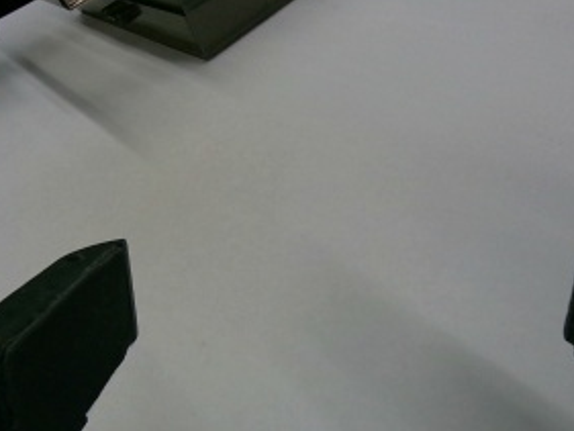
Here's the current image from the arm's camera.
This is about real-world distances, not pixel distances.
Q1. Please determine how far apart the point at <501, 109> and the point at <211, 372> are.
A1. Straight line: 16.9 cm.

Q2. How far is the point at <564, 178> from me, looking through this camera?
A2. 16.6 cm, roughly.

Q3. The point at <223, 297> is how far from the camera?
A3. It's 17.7 cm away.

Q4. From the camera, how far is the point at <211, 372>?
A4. 15.7 cm or so.

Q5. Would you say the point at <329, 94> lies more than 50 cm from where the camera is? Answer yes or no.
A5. No.

